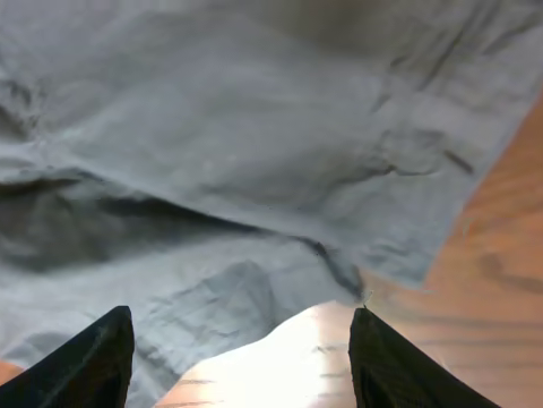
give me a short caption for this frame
A gripper's two black fingers above a crumpled grey garment on a wooden surface.

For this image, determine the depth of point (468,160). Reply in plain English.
Somewhere near 245 millimeters.

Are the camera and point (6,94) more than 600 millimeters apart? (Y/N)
N

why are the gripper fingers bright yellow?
They're black, not yellow.

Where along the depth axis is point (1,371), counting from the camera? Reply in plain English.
322 millimeters or so.

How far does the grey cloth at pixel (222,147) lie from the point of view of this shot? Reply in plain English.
Roughly 256 millimeters from the viewpoint.

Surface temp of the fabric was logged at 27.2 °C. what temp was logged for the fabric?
The fabric was logged at 27.2 °C.

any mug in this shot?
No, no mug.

